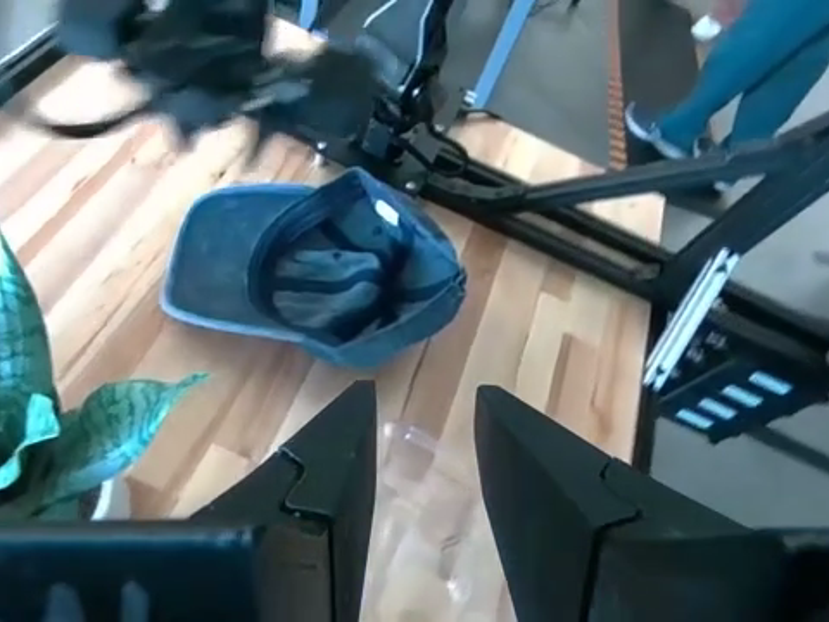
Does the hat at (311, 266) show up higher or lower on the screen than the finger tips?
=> Higher
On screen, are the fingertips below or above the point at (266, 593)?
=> Above
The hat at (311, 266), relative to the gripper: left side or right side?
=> Left
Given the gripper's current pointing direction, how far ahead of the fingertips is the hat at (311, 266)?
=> 35.6 centimeters
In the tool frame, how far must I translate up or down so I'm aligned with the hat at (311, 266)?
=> Down by 6.6 centimeters
